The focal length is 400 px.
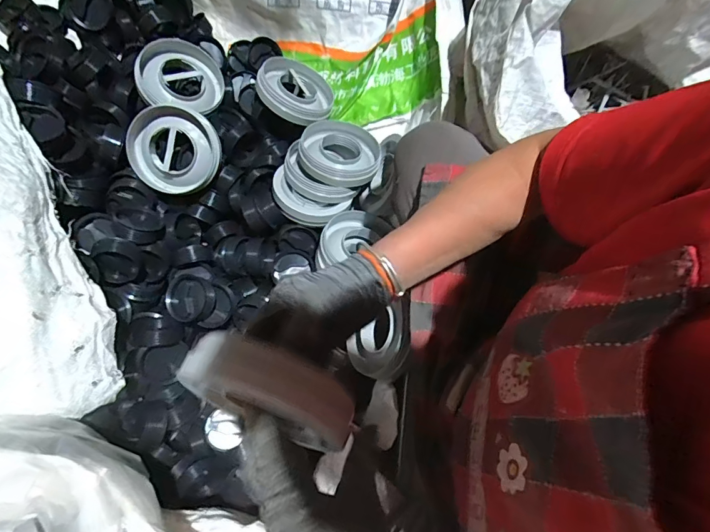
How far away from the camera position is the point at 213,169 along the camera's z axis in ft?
2.12

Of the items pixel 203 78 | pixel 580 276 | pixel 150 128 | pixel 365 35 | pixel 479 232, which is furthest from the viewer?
pixel 365 35

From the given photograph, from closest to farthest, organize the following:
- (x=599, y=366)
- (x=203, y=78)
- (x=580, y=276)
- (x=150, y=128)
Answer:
(x=599, y=366) < (x=580, y=276) < (x=150, y=128) < (x=203, y=78)

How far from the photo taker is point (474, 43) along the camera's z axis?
0.56m

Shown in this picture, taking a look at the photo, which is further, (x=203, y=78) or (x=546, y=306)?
(x=203, y=78)

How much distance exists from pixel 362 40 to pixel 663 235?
0.72m

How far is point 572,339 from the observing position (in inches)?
8.65

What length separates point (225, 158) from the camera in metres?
0.71

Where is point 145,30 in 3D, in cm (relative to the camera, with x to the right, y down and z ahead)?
(-39.4, -44.4, 75.6)

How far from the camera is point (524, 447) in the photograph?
24.0 centimetres

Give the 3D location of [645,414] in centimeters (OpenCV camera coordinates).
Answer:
(11.8, 6.1, 16.4)

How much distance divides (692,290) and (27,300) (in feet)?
1.93

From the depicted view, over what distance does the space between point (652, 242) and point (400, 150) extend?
338mm

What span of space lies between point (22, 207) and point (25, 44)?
33.2 centimetres

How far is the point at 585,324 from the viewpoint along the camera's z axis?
0.23 metres

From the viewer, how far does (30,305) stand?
45.2 centimetres

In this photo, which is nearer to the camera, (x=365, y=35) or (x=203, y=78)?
(x=203, y=78)

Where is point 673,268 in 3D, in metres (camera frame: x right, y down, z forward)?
(0.158, 0.001, 0.199)

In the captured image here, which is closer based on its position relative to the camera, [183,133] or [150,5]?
[183,133]

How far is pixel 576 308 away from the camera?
0.797 feet

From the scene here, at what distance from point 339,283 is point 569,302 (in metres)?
0.16

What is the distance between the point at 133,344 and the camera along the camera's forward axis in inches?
23.15

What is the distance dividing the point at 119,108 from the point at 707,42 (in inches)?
33.82
